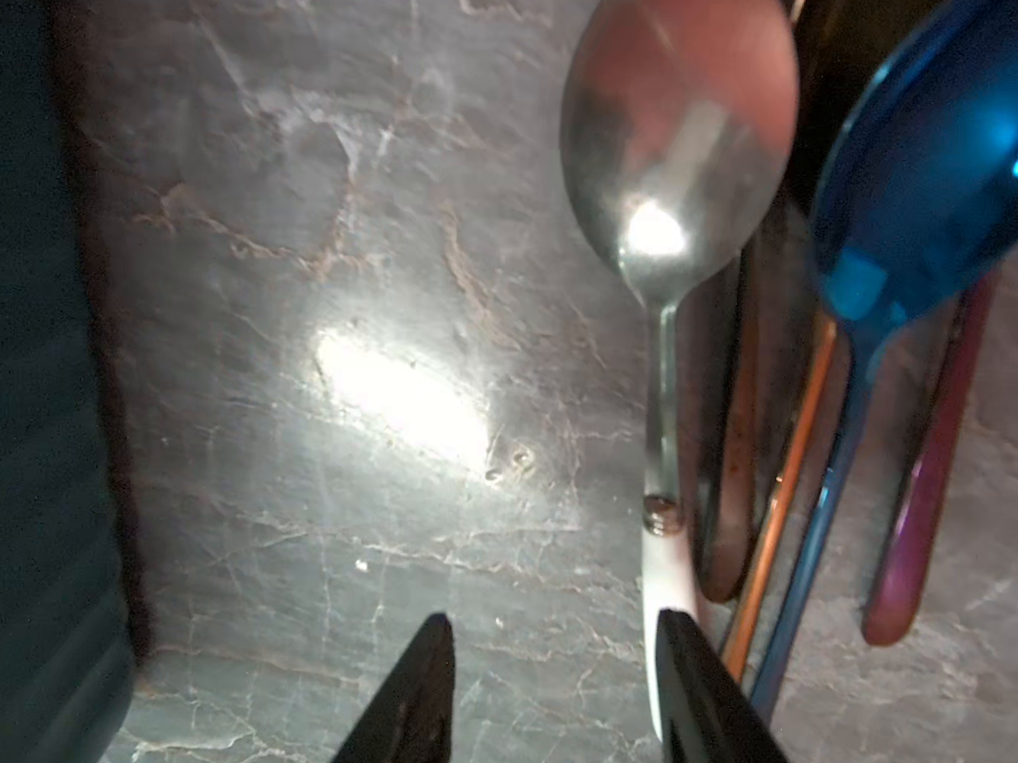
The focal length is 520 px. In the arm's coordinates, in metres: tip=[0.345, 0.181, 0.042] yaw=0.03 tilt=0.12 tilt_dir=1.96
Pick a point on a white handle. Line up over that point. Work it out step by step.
White handle: at (669, 577)
Going straight down, the gripper lands at: (562, 530)
Offset right in the picture ≈ 0.023 m
Offset up in the picture ≈ 0.001 m
Picture right, in the arm's axes = (cos(yaw), sin(yaw)) = (cos(0.03), sin(0.03)) = (1.000, 0.030)
Picture up, in the arm's axes = (-sin(yaw), cos(yaw)) = (-0.030, 1.000)
Move = offset right × picture right + offset up × picture up = 0.023 × (1.000, 0.030) + 0.001 × (-0.030, 1.000) = (0.023, 0.002) m
Goal = tip + move = (0.345, 0.181) + (0.023, 0.002) = (0.368, 0.183) m
Length of the move = √(0.023² + 0.002²) = 0.023 m
Lined up to begin with (within 0.02 m)? 0.023 ≥ 0.02, so no
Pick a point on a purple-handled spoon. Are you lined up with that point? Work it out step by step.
Purple-handled spoon: at (924, 476)
Going straight down, the gripper lands at: (562, 530)
Offset right in the picture ≈ 0.080 m
Offset up in the picture ≈ 0.019 m
Picture right, in the arm's axes = (cos(yaw), sin(yaw)) = (cos(0.03), sin(0.03)) = (1.000, 0.030)
Picture up, in the arm's axes = (-sin(yaw), cos(yaw)) = (-0.030, 1.000)
Move = offset right × picture right + offset up × picture up = 0.080 × (1.000, 0.030) + 0.019 × (-0.030, 1.000) = (0.079, 0.021) m
Goal = tip + move = (0.345, 0.181) + (0.079, 0.021) = (0.424, 0.202) m
Length of the move = √(0.079² + 0.021²) = 0.082 m
Lined up (within 0.02 m)? 0.082 ≥ 0.02, so no
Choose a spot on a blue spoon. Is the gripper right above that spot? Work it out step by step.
Blue spoon: at (980, 119)
Going straight down, the gripper lands at: (562, 530)
Offset right in the picture ≈ 0.055 m
Offset up in the picture ≈ 0.084 m
Picture right, in the arm's axes = (cos(yaw), sin(yaw)) = (cos(0.03), sin(0.03)) = (1.000, 0.030)
Picture up, in the arm's axes = (-sin(yaw), cos(yaw)) = (-0.030, 1.000)
Move = offset right × picture right + offset up × picture up = 0.055 × (1.000, 0.030) + 0.084 × (-0.030, 1.000) = (0.052, 0.086) m
Goal = tip + move = (0.345, 0.181) + (0.052, 0.086) = (0.397, 0.267) m
Length of the move = √(0.052² + 0.086²) = 0.100 m
Lined up (within 0.02 m)? 0.100 ≥ 0.02, so no
